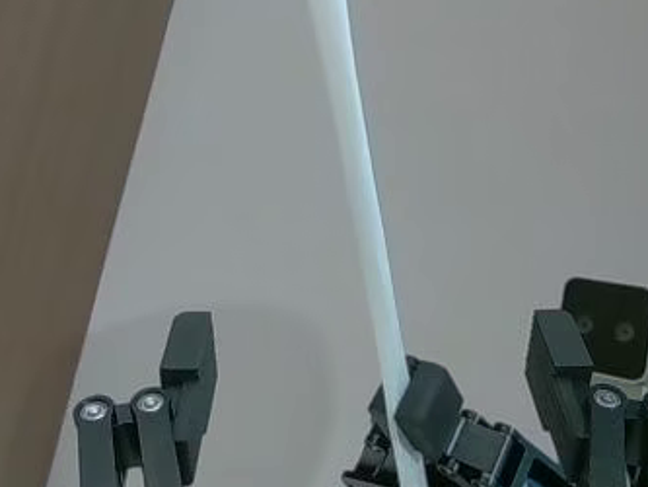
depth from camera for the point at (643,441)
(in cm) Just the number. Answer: 14.5
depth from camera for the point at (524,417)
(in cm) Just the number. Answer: 68.4
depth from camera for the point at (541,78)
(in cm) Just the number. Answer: 68.4
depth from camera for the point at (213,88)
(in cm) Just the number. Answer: 76.5
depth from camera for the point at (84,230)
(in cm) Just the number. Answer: 72.8
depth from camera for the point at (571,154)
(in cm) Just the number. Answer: 67.9
